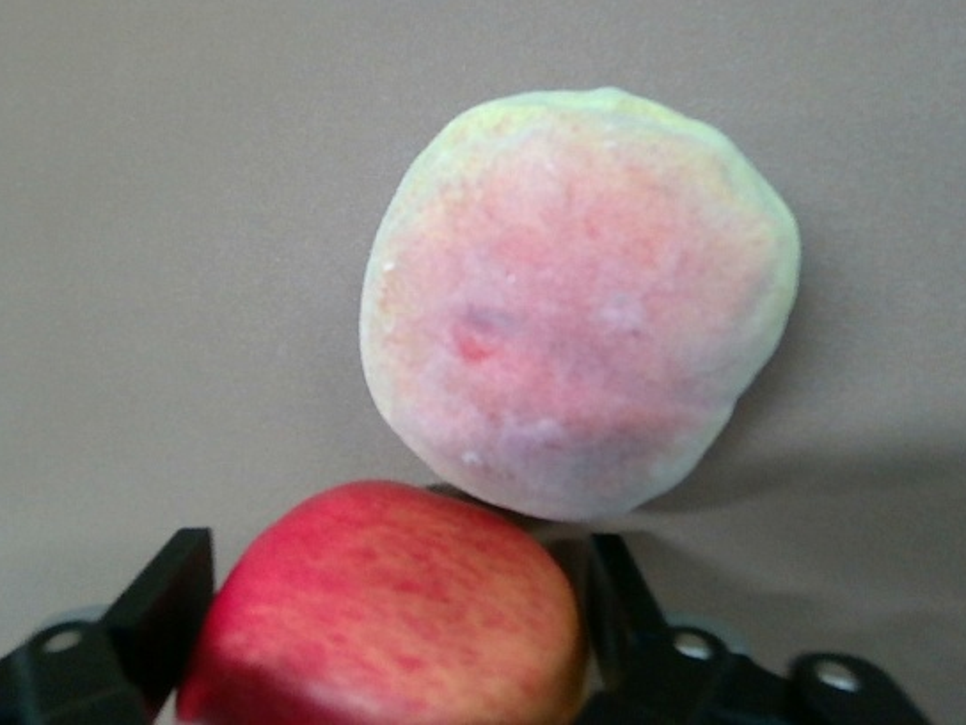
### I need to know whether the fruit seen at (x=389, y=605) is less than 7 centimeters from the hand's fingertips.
Yes

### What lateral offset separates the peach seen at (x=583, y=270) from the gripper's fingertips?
Right: 2.9 centimeters

